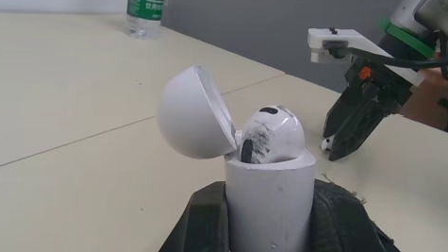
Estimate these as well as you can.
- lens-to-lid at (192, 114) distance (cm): 8
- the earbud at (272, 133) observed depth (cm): 8
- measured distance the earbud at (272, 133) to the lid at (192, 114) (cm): 2
